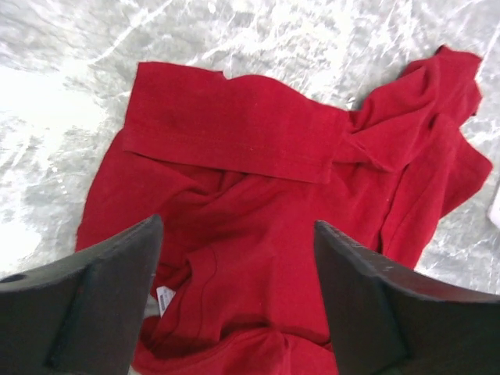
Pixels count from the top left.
How far into the scene is the red cloth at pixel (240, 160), counting from the camera?
=> Roughly 0.255 metres.
